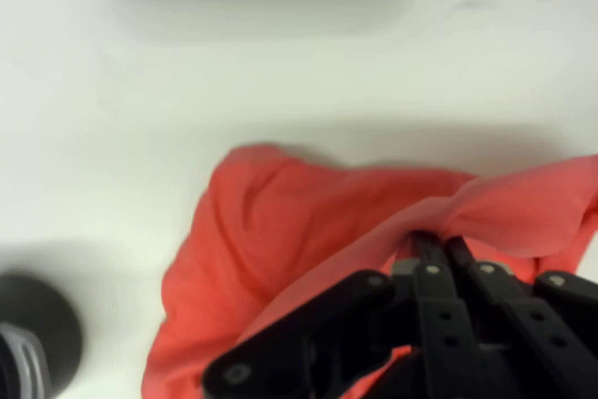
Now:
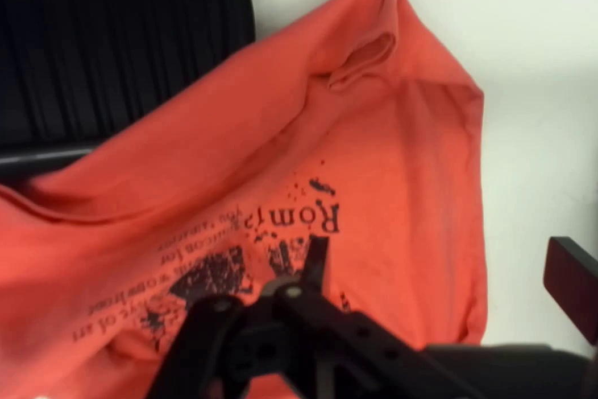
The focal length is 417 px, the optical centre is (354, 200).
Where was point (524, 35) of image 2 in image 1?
out of view
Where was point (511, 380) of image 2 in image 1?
on the gripper
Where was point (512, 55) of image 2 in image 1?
out of view
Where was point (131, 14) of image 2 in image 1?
out of view
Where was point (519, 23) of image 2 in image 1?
out of view
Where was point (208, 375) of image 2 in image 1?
on the gripper
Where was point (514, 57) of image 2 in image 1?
out of view
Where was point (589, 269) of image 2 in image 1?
on the gripper
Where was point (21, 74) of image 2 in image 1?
out of view
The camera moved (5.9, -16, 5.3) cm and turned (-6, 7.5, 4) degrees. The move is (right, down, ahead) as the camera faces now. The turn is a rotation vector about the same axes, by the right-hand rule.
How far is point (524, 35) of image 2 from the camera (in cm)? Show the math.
In image 1: out of view, so can't triangulate
Depth ≈ 28.4 cm
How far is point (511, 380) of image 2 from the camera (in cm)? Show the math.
In image 1: it moves with the camera, so can't triangulate
Depth ≈ 8.6 cm
